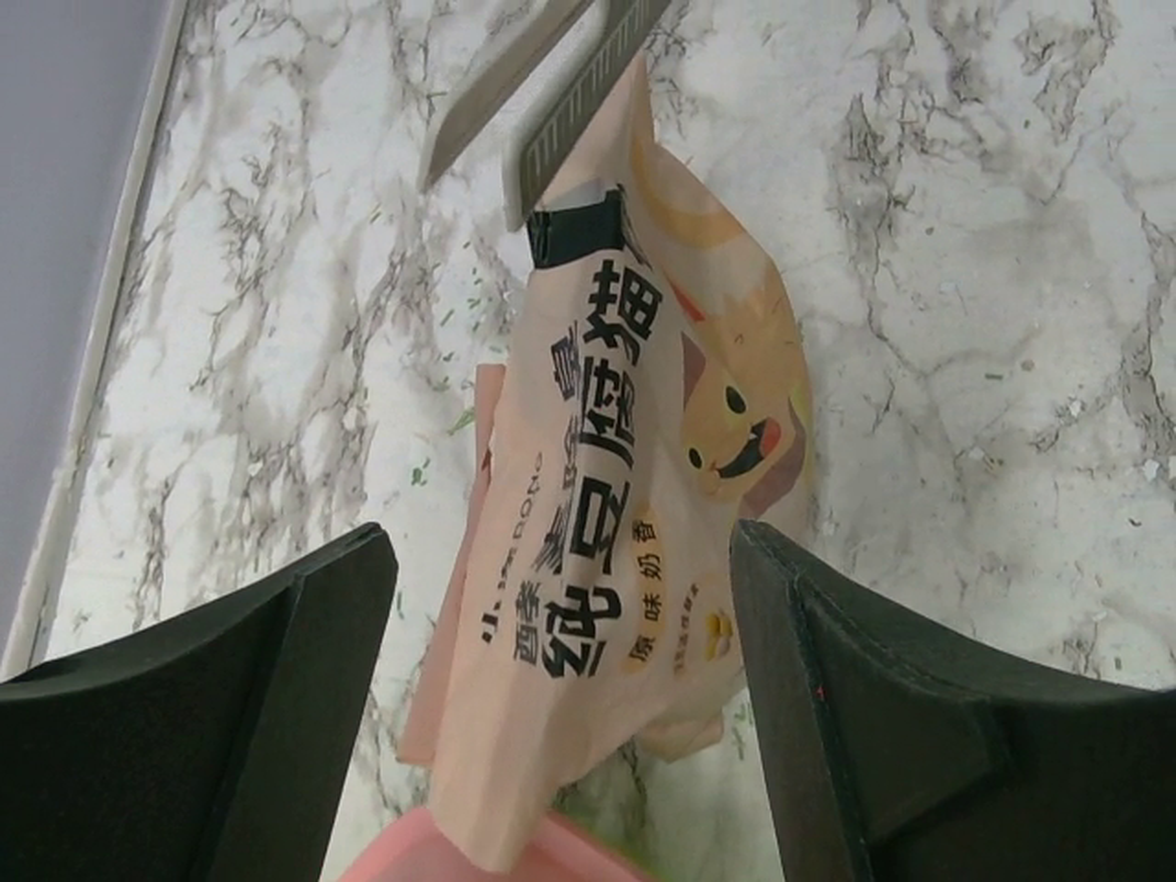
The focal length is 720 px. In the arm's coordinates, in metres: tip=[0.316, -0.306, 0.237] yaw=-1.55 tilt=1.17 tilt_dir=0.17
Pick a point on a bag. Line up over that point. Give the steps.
Bag: pixel (623, 498)
Spot straight below the gripper: (637, 569)
Gap right in the image ≈ -0.003 m
Gap up in the image ≈ 0.020 m
Image right, in the arm's axes = (cos(yaw), sin(yaw)) = (cos(-1.55), sin(-1.55)) = (0.021, -1.000)
Image up, in the arm's axes = (-sin(yaw), cos(yaw)) = (1.000, 0.021)
Move = gap right × image right + gap up × image up = -0.003 × (0.021, -1.000) + 0.020 × (1.000, 0.021) = (0.020, 0.003) m
Target = tip + move = (0.316, -0.306) + (0.020, 0.003) = (0.336, -0.303) m
Length of the move = √(0.020² + 0.003²) = 0.02022 m
Lined up before the move (within 0.02 m)? 0.02022 ≥ 0.02, so no
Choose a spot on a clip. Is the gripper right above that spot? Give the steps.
Clip: pixel (570, 101)
Spot straight below the gripper: (637, 569)
Gap right in the image ≈ 0.008 m, after correcting for the viewing angle (in raw pixels, the point is left of the landing spot)
Gap up in the image ≈ 0.095 m
Image right, in the arm's axes = (cos(yaw), sin(yaw)) = (cos(-1.55), sin(-1.55)) = (0.021, -1.000)
Image up, in the arm's axes = (-sin(yaw), cos(yaw)) = (1.000, 0.021)
Move = gap right × image right + gap up × image up = 0.008 × (0.021, -1.000) + 0.095 × (1.000, 0.021) = (0.095, -0.006) m
Target = tip + move = (0.316, -0.306) + (0.095, -0.006) = (0.411, -0.312) m
Length of the move = √(0.095² + (-0.006)²) = 0.095 m
Lined up (within 0.02 m)? 0.095 ≥ 0.02, so no
